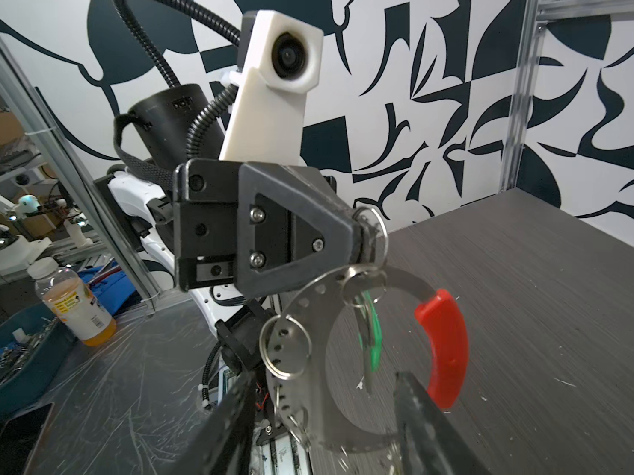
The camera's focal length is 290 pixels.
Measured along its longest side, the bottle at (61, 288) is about 20.2 cm.
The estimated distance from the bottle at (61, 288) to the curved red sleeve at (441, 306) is 72.6 cm.
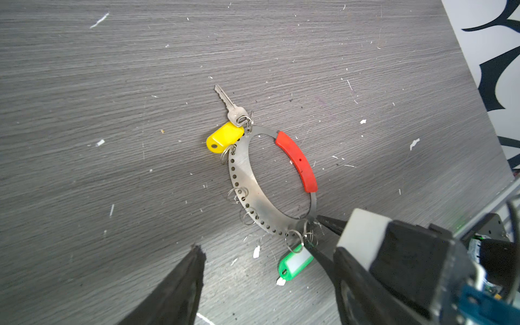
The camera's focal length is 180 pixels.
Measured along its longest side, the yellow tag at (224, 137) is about 3.9 cm.
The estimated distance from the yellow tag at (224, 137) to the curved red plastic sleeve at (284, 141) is 7.2 cm.
